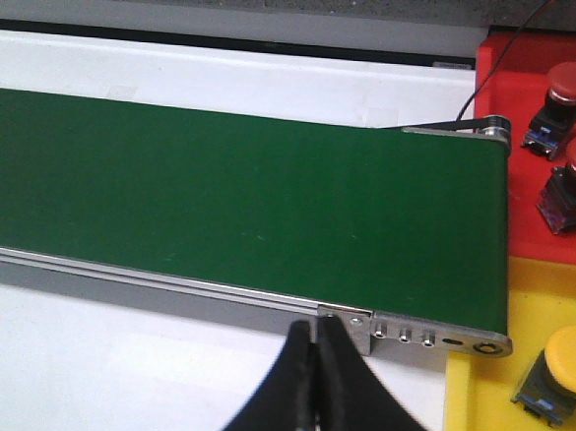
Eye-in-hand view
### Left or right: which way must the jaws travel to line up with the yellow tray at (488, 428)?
Right.

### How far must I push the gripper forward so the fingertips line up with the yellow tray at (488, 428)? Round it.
15 cm.

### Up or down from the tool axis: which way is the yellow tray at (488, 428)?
Down.

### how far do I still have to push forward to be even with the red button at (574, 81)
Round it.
29 cm.

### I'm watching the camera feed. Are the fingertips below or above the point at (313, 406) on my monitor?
Above.

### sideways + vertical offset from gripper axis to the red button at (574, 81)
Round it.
19 cm right, then 4 cm up.

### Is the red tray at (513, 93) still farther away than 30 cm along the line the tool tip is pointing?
Yes.

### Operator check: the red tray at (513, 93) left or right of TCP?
Right.

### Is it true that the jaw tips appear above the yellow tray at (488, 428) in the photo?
Yes.

